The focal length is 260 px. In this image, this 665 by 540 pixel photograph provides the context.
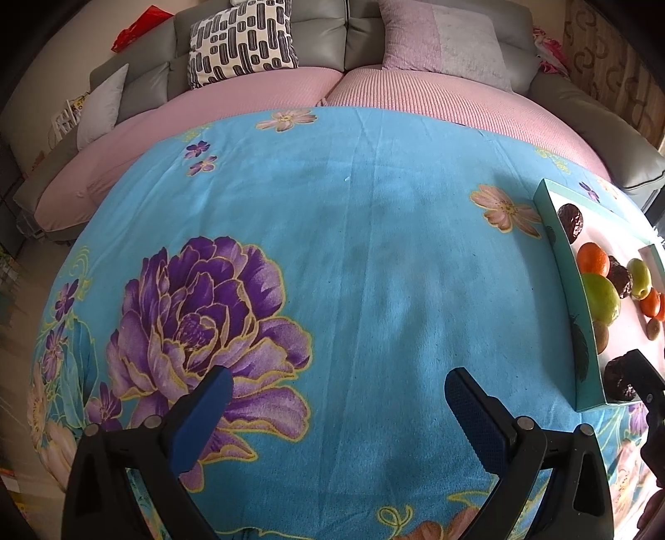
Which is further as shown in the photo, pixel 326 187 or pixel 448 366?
pixel 326 187

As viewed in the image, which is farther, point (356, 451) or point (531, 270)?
point (531, 270)

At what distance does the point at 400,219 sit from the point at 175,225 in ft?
0.68

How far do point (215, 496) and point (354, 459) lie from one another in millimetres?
86

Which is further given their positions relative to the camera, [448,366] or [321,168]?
[321,168]

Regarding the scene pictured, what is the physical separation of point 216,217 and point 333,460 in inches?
8.31

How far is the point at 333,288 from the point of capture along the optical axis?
0.16m

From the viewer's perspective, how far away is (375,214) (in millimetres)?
198

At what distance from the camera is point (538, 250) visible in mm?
175

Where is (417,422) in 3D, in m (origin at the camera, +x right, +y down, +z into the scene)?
(0.044, 0.071, 0.122)

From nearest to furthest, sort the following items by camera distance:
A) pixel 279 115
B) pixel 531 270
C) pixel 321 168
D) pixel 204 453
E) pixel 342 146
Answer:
pixel 204 453
pixel 531 270
pixel 321 168
pixel 342 146
pixel 279 115

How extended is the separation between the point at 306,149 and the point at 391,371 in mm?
246

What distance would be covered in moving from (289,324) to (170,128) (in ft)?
1.90

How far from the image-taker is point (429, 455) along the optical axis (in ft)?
0.37

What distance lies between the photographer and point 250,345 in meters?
0.15

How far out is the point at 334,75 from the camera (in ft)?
1.96

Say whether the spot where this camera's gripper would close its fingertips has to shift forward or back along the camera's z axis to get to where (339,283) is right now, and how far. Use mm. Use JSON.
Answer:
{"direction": "forward", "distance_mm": 35}

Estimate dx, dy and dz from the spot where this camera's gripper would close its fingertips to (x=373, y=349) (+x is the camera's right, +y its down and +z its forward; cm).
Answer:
(2.1, -0.3, 1.3)

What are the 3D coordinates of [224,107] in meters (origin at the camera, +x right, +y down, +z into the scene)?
(-0.238, -0.393, 0.395)

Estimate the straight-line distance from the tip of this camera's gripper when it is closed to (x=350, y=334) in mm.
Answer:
22

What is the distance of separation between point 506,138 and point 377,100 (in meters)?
0.23

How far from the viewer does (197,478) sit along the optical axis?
0.344ft

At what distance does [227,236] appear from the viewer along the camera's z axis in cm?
19.3

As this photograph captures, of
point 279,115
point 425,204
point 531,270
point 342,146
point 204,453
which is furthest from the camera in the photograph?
point 279,115

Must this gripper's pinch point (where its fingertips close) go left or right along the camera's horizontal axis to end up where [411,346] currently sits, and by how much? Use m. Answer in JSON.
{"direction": "right", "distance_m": 0.044}

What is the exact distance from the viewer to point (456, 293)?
0.16m

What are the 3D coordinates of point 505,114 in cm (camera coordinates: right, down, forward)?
(34.3, -36.5, 33.8)
